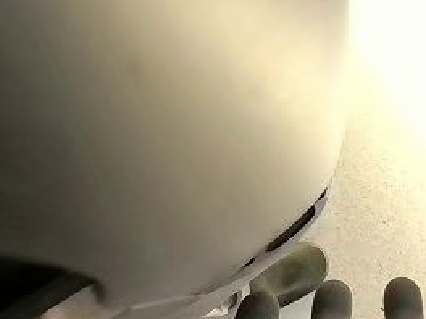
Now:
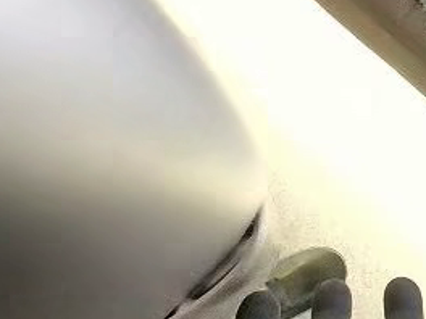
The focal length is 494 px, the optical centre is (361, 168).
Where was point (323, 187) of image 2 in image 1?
[403, 135]
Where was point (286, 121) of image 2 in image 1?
[384, 66]
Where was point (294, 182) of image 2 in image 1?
[378, 123]
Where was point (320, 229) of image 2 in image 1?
[391, 172]
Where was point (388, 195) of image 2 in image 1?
out of view
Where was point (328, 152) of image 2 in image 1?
[415, 104]
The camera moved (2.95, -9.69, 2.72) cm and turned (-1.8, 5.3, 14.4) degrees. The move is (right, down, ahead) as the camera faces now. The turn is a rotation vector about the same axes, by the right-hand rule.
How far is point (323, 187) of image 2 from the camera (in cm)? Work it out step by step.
Match in image 1: (403, 135)
Lens distortion: small
Without the rotation = (403, 135) rotated by (1.8, -5.3, -14.4) degrees = (346, 116)
Parallax in y = 116 - 187 = -71 px
Pixels from centre = 116 - 168 = -52 px
Depth = (focal length * move down - pixels from centre * move ahead) / parallax = (494 * (-9.69) - (-52) * 2.72) / (-71) = (-4786.86 - (-141.44)) / (-71) = -4645.42 / (-71) = 65.4 cm
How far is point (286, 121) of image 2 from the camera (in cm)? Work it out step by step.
Match in image 1: (384, 66)
Lens distortion: small
Without the rotation = (384, 66) rotated by (1.8, -5.3, -14.4) degrees = (310, 53)
Parallax in y = 53 - 121 = -68 px
Pixels from centre = 53 - 168 = -115 px
Depth = (focal length * move down - pixels from centre * move ahead) / parallax = (494 * (-9.69) - (-115) * 2.72) / (-68) = (-4786.86 - (-312.8)) / (-68) = -4474.06 / (-68) = 65.8 cm
